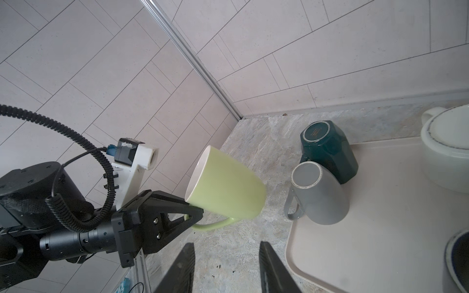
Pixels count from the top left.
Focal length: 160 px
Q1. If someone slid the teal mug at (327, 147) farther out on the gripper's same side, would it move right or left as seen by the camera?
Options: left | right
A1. right

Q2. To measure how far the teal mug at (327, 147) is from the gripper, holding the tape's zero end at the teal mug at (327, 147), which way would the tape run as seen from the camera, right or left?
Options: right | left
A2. left

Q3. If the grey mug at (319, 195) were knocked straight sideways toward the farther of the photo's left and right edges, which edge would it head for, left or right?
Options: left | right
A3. left

